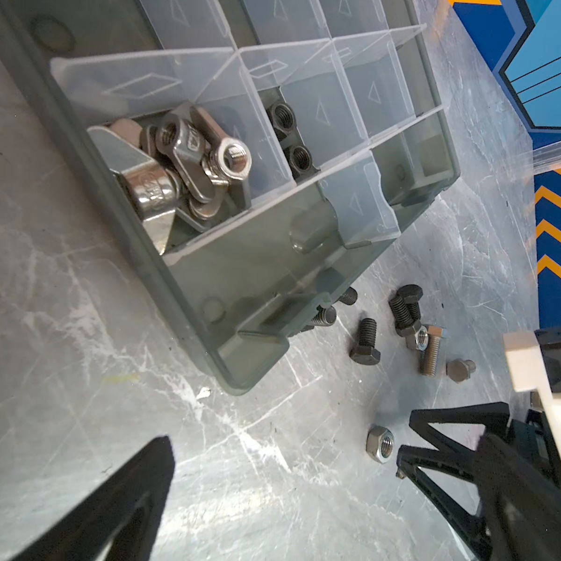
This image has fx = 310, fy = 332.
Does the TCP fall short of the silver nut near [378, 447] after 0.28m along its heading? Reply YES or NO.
NO
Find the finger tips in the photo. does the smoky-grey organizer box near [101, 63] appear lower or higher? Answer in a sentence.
In the photo, the smoky-grey organizer box near [101, 63] appears higher than the finger tips.
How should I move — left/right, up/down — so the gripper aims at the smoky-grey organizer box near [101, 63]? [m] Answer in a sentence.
Go 0.076m left and 0.100m up.
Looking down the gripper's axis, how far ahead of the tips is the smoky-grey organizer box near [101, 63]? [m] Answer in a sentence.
That'd be 0.067m.
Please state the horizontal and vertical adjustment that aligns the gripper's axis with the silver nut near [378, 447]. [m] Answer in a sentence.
Move 0.047m right and 0.152m down.
